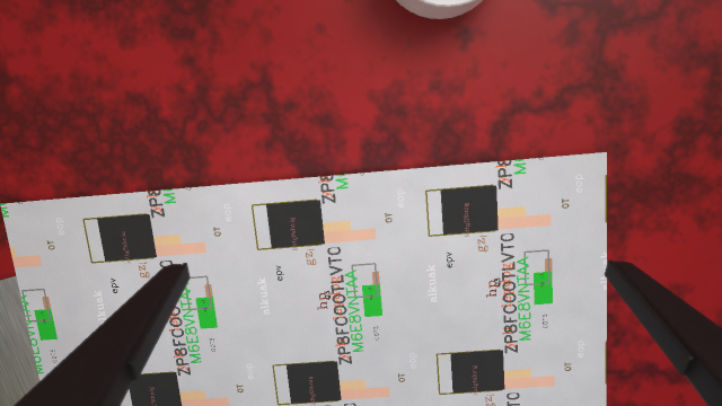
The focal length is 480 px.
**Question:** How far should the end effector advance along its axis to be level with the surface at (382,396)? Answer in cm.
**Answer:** 7.6 cm

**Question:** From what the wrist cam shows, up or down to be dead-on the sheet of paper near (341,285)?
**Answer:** down

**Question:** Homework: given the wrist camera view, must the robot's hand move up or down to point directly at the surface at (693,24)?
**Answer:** up

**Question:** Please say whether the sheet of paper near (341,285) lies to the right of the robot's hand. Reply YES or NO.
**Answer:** NO

